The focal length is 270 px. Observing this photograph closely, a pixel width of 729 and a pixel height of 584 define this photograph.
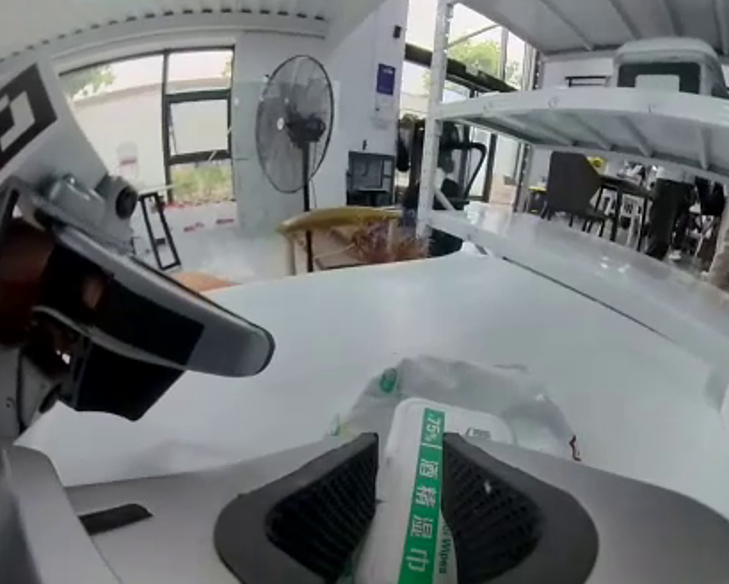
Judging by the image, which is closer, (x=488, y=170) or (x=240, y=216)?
(x=240, y=216)

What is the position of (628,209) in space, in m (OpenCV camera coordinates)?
(3.721, -1.270, 2.682)

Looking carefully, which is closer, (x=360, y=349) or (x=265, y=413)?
(x=265, y=413)

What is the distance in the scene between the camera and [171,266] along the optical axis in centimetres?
234.0

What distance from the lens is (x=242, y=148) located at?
2.930 metres

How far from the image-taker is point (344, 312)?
0.291 m

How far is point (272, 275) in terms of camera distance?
7.943ft

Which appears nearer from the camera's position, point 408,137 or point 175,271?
point 175,271

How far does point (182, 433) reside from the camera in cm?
14.9

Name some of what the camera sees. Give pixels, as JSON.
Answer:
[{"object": "lid", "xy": [418, 536]}]

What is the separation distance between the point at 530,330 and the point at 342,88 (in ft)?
13.883

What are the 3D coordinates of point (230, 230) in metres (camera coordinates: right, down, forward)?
(-1.737, -0.790, 3.330)

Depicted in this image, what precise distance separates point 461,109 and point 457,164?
2.626 ft

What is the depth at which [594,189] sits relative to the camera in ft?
4.135

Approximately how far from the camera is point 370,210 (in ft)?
2.627

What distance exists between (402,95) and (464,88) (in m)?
1.387

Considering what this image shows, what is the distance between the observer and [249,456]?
0.138 m

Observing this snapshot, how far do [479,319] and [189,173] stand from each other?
408.8 cm
